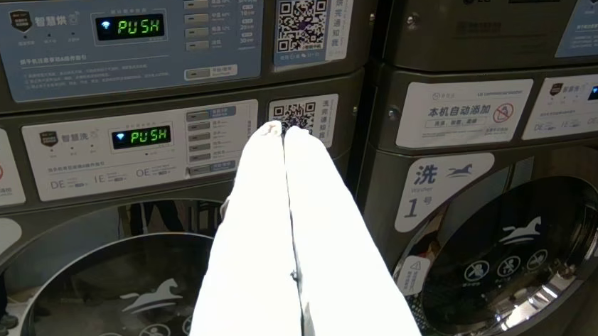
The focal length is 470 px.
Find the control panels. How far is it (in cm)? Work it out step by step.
Location: (125, 46)
Endpoints: (0, 53), (261, 38)
Apparent span = √((261 − 0)² + (53 − 38)²) = 261 px
True span ≈ 27.9 cm
Distance from the camera = focal length × true span / apparent span = 470 × 27.9 / 261 = 50.2 cm
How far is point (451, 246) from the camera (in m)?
0.851
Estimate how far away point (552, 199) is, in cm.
85.8
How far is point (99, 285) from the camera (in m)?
0.696
